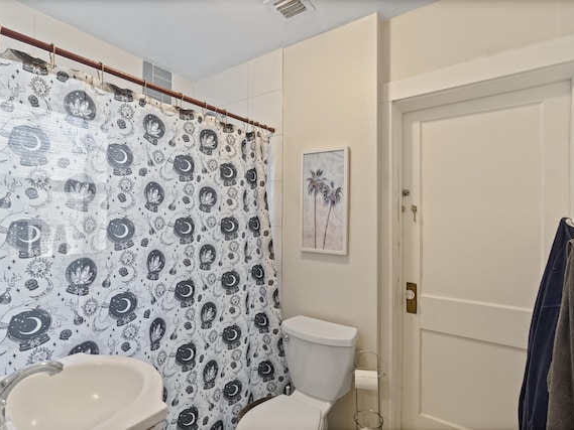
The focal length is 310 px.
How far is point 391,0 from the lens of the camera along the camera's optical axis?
1515mm

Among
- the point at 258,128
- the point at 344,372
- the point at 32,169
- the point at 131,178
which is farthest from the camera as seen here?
the point at 258,128

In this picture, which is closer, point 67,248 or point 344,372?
point 67,248

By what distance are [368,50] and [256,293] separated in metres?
1.44

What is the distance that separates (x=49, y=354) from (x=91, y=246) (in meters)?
0.39

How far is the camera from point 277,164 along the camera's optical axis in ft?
6.53

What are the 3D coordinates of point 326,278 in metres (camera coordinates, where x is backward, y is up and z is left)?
(-1.77, -0.36, -0.22)

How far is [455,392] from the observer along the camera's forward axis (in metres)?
1.52

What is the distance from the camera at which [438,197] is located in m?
1.58

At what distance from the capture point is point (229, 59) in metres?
2.09

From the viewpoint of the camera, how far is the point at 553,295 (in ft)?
3.49

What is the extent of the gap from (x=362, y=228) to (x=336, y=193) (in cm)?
24

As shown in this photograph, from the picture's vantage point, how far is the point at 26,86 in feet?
3.41

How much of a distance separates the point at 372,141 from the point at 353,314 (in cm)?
91

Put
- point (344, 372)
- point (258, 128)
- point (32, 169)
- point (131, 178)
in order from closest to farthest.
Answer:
point (32, 169) < point (131, 178) < point (344, 372) < point (258, 128)

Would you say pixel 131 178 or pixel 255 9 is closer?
pixel 131 178

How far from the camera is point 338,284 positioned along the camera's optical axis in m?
1.72

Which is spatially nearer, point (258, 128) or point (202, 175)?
point (202, 175)

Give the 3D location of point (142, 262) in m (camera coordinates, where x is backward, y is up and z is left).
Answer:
(-1.32, -0.20, 0.61)

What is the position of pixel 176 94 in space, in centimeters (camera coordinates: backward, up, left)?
(-143, 55, 50)

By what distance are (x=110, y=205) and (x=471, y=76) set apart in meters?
1.62

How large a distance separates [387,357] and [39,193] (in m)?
1.65

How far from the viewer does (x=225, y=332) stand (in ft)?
5.40
